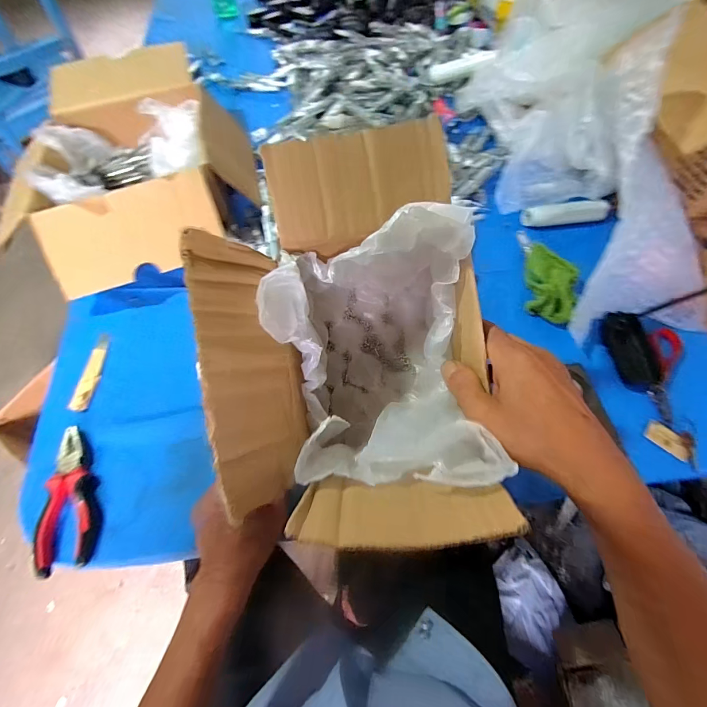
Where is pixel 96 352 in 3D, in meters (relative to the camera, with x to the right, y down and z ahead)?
(-0.365, -0.002, 0.501)

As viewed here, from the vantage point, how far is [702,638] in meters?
0.213

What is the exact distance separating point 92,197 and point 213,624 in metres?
0.533

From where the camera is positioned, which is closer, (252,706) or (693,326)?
(252,706)

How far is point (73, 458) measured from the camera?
429 mm

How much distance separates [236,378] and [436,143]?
9.20 inches

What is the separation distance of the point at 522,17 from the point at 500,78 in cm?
21.0

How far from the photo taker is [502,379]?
26.0cm

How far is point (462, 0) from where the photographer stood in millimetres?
952

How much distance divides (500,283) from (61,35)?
5.304ft

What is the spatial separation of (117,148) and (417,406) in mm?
732

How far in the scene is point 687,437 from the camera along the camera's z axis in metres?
0.447

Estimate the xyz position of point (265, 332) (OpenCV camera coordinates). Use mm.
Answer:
(-66, -16, 266)

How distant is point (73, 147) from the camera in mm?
590

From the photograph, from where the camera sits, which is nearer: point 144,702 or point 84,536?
point 144,702

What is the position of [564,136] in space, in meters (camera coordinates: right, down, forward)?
(0.367, -0.376, 0.612)

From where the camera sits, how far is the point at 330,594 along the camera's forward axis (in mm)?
899

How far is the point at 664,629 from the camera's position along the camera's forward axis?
0.712 ft

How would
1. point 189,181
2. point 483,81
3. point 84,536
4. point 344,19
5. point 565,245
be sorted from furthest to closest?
point 344,19 → point 483,81 → point 565,245 → point 189,181 → point 84,536

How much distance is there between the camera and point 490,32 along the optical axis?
826mm

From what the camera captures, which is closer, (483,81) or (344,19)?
(483,81)

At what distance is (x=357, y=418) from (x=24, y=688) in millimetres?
1148

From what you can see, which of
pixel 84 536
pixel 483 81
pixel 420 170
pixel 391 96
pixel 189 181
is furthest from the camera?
pixel 391 96
